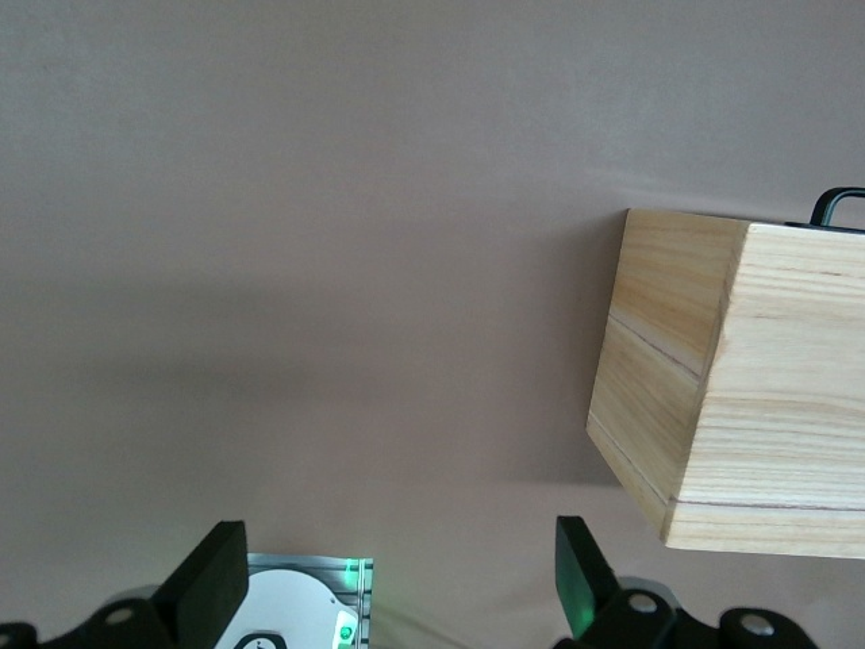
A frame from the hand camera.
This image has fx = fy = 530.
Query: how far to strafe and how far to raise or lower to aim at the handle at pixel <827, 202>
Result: 30.2 centimeters right, then 13.8 centimeters up.
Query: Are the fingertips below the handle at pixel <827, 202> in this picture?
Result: Yes.
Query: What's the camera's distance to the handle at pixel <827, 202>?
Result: 38.7 centimeters.
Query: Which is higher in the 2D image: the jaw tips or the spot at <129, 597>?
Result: The jaw tips.
